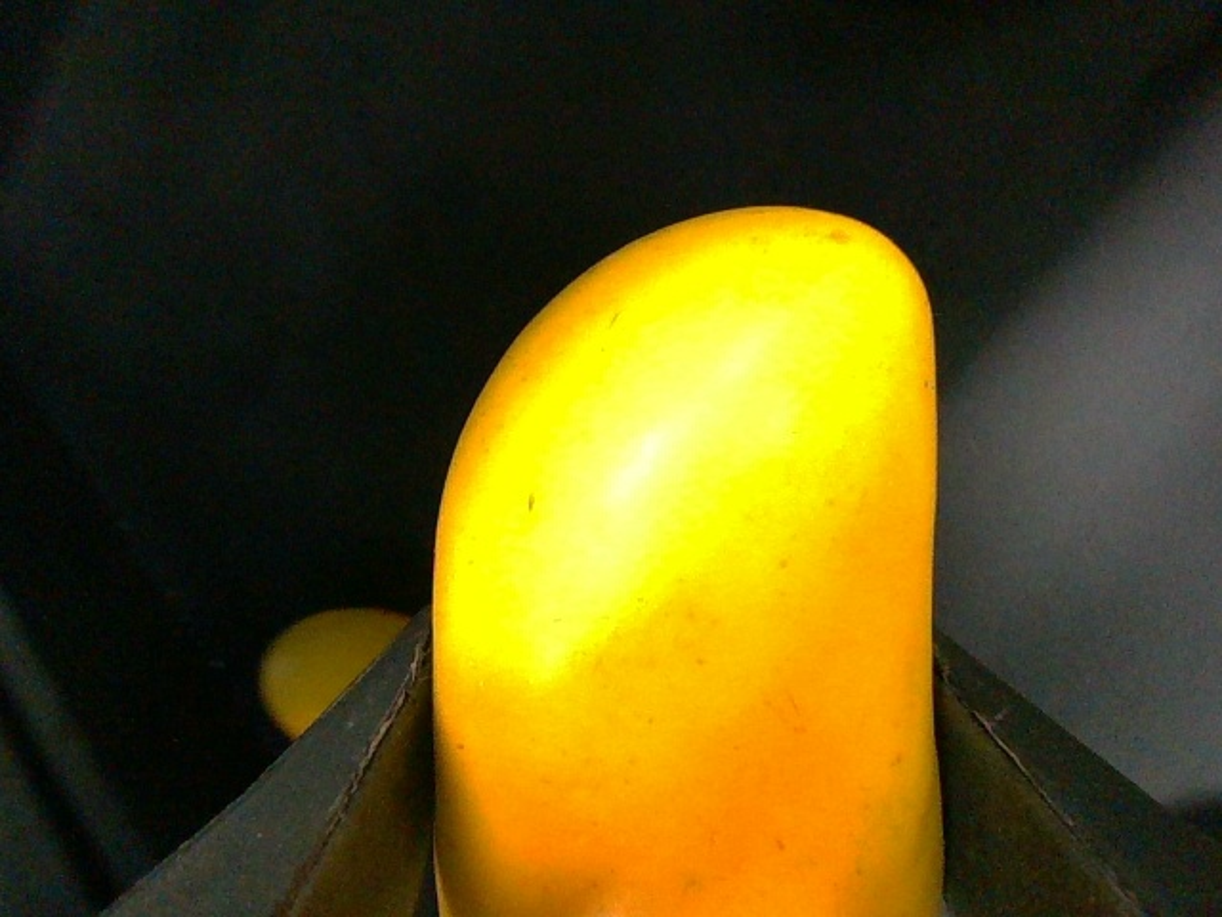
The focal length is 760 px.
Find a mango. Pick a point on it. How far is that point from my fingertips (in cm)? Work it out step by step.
Where the fingertips would meet: pixel (671, 638), depth ≈ 10.0 cm
Mango: pixel (697, 575), depth ≈ 6.6 cm
Forward = object depth - fingertip depth = 6.6 - 10.0 = -3.4 cm
Right of the fingertips ≈ 0.0 cm
Down from the fingertips ≈ -1.3 cm
Total distance = √(forward² + right² + down²) = √((-3.4)² + 0.0² + (-1.3)²) = 3.6 cm
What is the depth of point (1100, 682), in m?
0.206
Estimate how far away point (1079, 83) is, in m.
0.215
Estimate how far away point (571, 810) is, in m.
0.070
